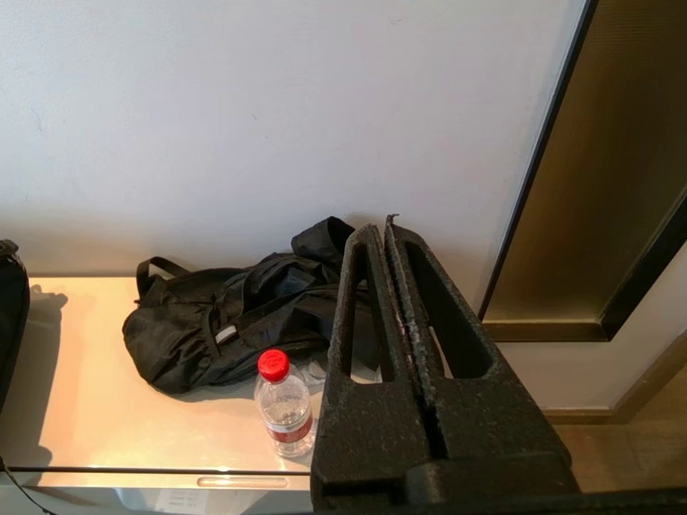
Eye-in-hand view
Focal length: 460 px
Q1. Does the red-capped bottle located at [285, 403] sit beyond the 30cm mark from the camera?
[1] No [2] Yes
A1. [2] Yes

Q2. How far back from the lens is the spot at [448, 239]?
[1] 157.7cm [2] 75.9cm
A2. [2] 75.9cm

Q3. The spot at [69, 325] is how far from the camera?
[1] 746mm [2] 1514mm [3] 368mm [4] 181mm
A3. [1] 746mm

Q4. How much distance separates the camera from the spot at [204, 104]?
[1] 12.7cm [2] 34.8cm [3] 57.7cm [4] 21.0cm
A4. [3] 57.7cm

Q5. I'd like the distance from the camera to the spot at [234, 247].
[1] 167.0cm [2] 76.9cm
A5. [2] 76.9cm

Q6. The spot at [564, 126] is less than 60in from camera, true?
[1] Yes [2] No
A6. [1] Yes

